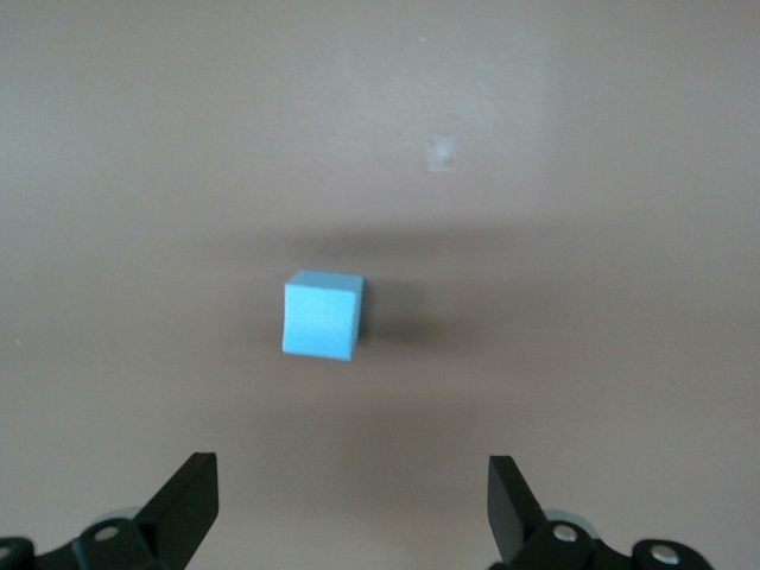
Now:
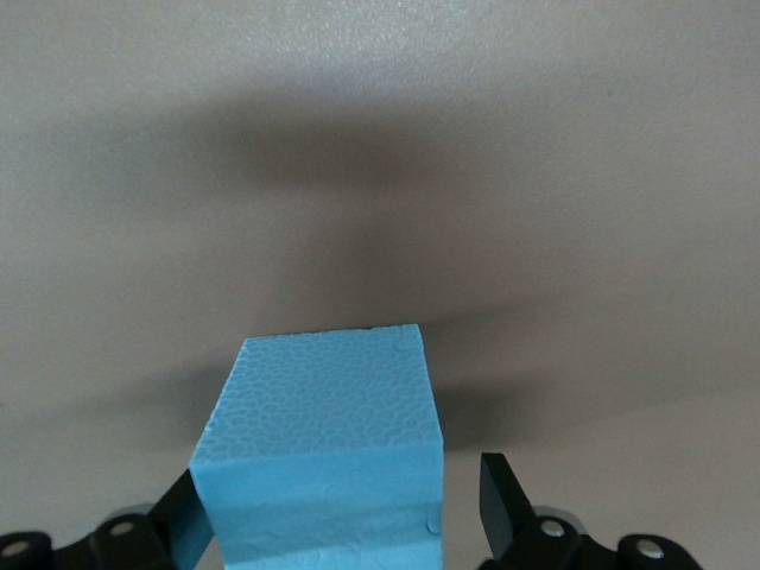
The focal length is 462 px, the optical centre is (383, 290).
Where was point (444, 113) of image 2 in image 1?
[377, 200]
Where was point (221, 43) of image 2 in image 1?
[315, 169]
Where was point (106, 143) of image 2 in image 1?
[273, 190]
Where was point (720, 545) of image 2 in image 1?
[483, 408]
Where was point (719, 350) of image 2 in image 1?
[473, 304]
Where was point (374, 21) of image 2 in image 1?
[360, 171]
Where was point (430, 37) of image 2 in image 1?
[376, 177]
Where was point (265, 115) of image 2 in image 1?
[323, 191]
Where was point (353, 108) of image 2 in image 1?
[350, 193]
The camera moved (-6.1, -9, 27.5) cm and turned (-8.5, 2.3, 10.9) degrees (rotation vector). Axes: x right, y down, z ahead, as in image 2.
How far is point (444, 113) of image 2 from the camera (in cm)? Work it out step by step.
In image 1: (377, 200)
Lens distortion: small
With the camera's turn undone = (377, 200) rotated by (8.5, -2.3, -10.9) degrees = (334, 131)
Parallax in x = 334 - 444 = -110 px
Pixels from centre = 334 - 383 = -49 px
Depth = (focal length * move right - pixels from centre * move ahead) / parallax = (462 * (-6.1) - (-49) * 27.5) / (-110) = (-2818.2 - (-1347.5)) / (-110) = -1470.7 / (-110) = 13.4 cm
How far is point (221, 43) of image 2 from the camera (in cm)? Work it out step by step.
In image 1: (315, 169)
Lens distortion: small
With the camera's turn undone = (315, 169) rotated by (8.5, -2.3, -10.9) degrees = (262, 109)
Parallax in y = 109 - 43 = 66 px
Pixels from centre = 109 - 290 = -181 px
Depth = (focal length * move down - pixels from centre * move ahead) / parallax = (462 * (-9) - (-181) * 27.5) / 66 = (-4158 - (-4977.5)) / 66 = 819.5 / 66 = 12.4 cm
